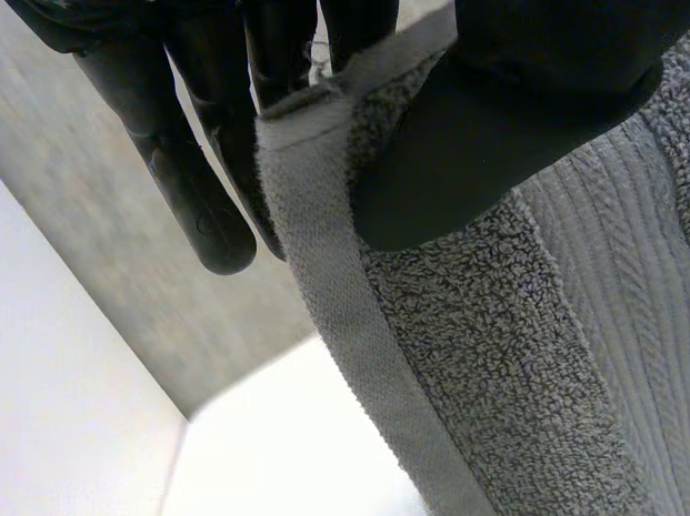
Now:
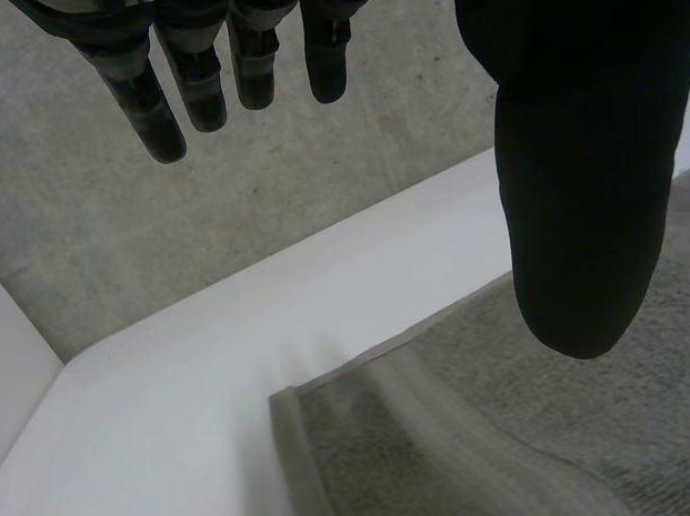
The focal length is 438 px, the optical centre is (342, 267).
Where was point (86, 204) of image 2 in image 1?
[197, 283]
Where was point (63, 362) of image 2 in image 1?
[186, 417]
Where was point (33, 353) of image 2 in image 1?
[166, 413]
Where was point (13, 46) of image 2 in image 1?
[140, 165]
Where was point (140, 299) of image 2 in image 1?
[245, 358]
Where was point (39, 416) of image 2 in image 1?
[180, 469]
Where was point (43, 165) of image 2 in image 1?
[164, 255]
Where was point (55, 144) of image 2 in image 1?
[171, 237]
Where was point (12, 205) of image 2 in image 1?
[142, 290]
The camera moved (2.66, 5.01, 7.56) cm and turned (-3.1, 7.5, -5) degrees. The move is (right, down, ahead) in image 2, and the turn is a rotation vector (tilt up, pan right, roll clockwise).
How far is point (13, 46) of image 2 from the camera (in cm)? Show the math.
Match in image 1: (140, 165)
Lens distortion: small
With the camera's turn undone = (140, 165) rotated by (3.1, -7.5, 5) degrees = (74, 110)
Parallax in y = 110 - 46 = 64 px
Pixels from centre = 110 - 267 = -157 px
Depth = (focal length * move down - pixels from centre * move ahead) / parallax = (438 * 5.01 - (-157) * 7.56) / 64 = (2194.38 - (-1186.92)) / 64 = 3381.3 / 64 = 52.8 cm
